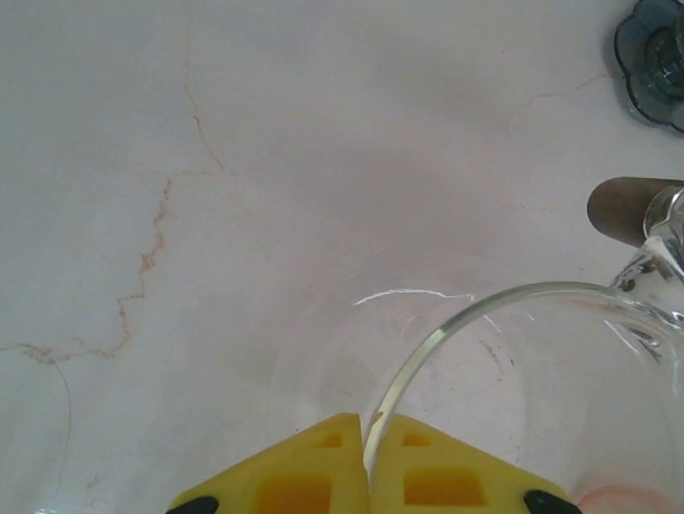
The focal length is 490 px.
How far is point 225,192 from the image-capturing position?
239 millimetres

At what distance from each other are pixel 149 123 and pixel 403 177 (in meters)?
0.13

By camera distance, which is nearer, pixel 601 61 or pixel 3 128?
pixel 3 128

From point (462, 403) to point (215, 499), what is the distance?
8.37 inches

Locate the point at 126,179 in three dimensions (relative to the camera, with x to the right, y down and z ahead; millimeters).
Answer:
(-99, -36, 229)

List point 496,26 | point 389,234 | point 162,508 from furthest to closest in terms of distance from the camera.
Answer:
1. point 496,26
2. point 389,234
3. point 162,508

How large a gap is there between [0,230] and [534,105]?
0.933 feet

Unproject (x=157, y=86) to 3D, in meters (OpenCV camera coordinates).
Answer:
(-0.088, -0.082, 0.238)

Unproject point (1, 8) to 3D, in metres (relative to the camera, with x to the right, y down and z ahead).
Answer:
(-0.153, -0.112, 0.226)

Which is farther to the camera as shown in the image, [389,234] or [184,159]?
[389,234]

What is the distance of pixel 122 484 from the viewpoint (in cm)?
21.3

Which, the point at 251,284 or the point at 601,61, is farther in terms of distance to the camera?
the point at 601,61

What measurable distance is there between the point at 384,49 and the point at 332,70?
34 mm

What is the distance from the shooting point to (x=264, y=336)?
235 millimetres

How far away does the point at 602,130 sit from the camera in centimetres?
30.0

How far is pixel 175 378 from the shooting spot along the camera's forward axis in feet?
0.73

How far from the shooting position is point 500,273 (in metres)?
0.27

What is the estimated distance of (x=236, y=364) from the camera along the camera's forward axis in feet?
0.76

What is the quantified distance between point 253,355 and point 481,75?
20.3 cm

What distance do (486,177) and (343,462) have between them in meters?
0.23

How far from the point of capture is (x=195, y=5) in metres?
0.25

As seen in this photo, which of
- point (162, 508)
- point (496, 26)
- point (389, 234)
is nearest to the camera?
point (162, 508)

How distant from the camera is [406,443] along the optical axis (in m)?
0.08
